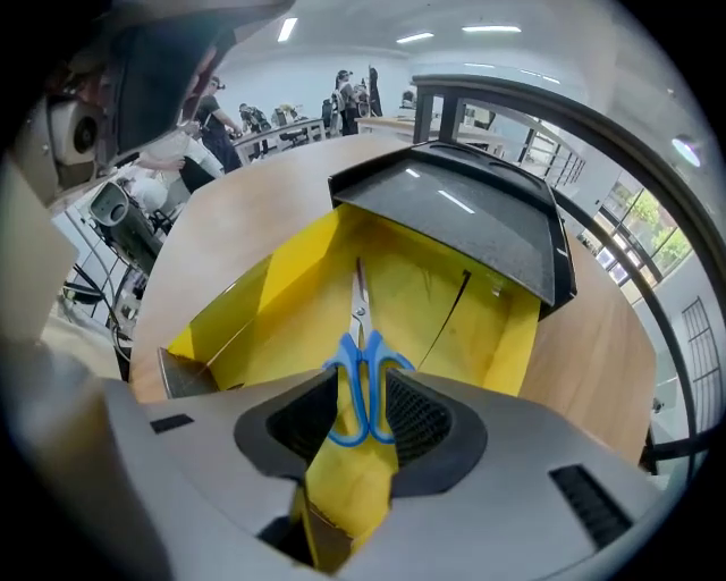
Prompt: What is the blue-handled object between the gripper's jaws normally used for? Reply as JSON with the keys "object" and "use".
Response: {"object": "scissors", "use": "cutting materials such as paper"}

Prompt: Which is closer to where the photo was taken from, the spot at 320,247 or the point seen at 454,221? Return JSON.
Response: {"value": "point seen at 454,221"}

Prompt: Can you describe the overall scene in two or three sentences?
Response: A wide fisheye view looks past a gripper's dark-padded jaws toward a wooden table in a bright workshop-like room. The jaws are at a pair of blue-handled scissors, over an open container with a yellow interior and a dark panel at its far side. People and equipment are visible in the background, with ceiling lights above and windows on the right.

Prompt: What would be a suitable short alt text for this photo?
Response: A robotic gripper's jaws at a pair of blue-handled scissors above a yellow-lined container on a wooden table.

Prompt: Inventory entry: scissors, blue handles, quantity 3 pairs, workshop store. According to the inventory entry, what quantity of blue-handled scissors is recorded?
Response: The inventory entry records 3 pairs of blue-handled scissors.

